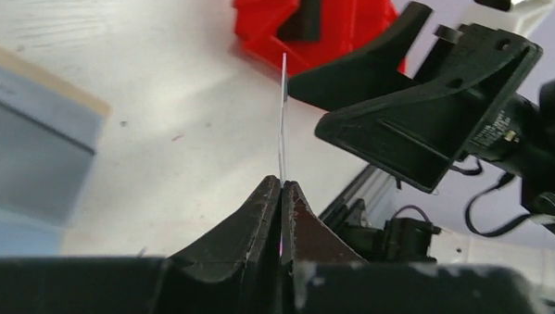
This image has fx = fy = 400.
please estimate depth for the spot at 168,222
Report lengths in cm. Leave out the unit.
35.9
Estimate how far from the lens the spot at 458,33 is. Report lengths in cm. Leave out the unit.
26.4
How far back from the lens is the spot at 388,143? Report lengths in cm. Leave out the unit.
23.0
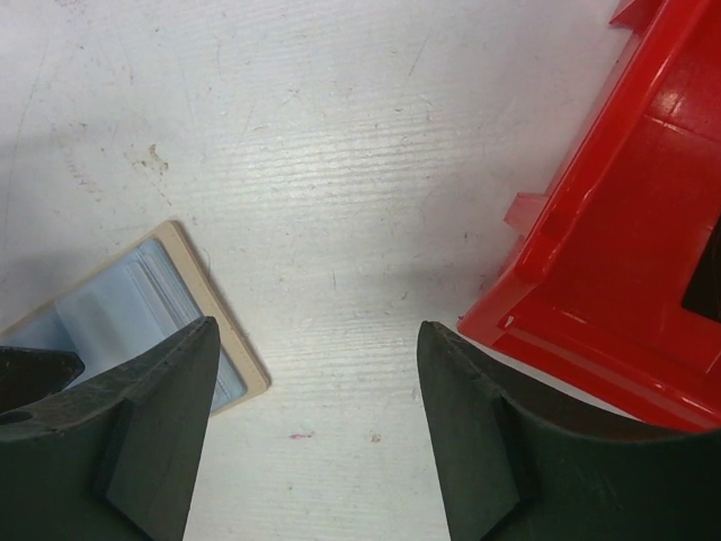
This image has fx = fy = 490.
please estimate depth for the spot at 104,422
Report lengths in cm. Leave out the unit.
7.0
Estimate how far from the lens the spot at 328,349 is. Report lengths in cm. Leave out the unit.
25.4
How far back from the lens is the spot at 347,177? Report lengths in cm. Leave out the unit.
23.7
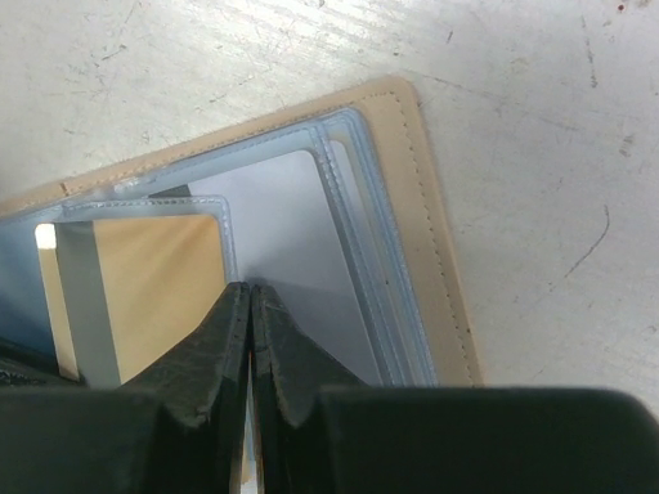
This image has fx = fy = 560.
please estimate depth for the spot at 503,250
Report lengths in cm. Leave out the unit.
14.9
Estimate how far from the lens the spot at 467,274 is. Report lengths in cm. Leave out the unit.
15.2
How far back from the lens is the spot at 139,178? Report lengths in cm. Leave out the unit.
15.4
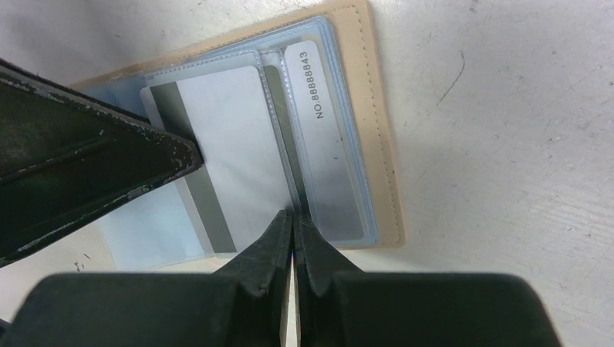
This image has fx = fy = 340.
please estimate depth for the spot at 319,93
Report lengths in cm. Leave out the unit.
13.1
Estimate how far from the lens the spot at 531,319 is. Report lengths in cm. Leave out the unit.
3.0
How far back from the lens is the spot at 57,15? Report lengths in cm. Leave out the unit.
15.2
